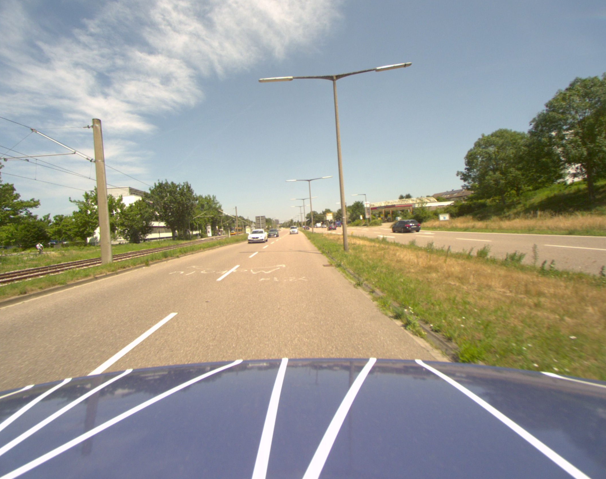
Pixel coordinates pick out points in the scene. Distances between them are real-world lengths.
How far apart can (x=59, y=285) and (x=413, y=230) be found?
1072 inches

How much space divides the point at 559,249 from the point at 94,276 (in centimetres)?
1738

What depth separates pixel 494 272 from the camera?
729 cm

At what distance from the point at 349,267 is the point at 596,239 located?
42.0ft

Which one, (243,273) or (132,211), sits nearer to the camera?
(243,273)

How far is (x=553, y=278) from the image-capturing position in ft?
19.5

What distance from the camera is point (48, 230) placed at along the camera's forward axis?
53407mm

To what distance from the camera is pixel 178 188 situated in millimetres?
55573

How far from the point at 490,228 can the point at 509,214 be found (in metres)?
12.2

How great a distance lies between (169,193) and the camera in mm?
53276

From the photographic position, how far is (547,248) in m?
11.8

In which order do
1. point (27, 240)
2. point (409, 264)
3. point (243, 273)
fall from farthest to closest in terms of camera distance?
1. point (27, 240)
2. point (243, 273)
3. point (409, 264)

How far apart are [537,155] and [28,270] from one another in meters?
41.0

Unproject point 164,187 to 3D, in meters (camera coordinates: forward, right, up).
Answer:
(53.00, -29.74, 11.10)

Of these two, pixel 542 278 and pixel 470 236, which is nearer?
pixel 542 278

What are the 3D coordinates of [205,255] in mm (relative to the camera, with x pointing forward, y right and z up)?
(15899, -6174, -1006)

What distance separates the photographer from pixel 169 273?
9756 mm

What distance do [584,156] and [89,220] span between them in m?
61.1

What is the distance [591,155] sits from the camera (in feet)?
74.2

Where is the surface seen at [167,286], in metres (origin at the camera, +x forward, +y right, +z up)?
(7.61, -4.11, -1.41)

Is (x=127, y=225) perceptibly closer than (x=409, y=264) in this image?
No

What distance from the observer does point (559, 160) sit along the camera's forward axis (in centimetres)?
2363

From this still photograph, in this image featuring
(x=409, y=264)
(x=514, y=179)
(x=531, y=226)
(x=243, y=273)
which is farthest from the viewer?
(x=514, y=179)
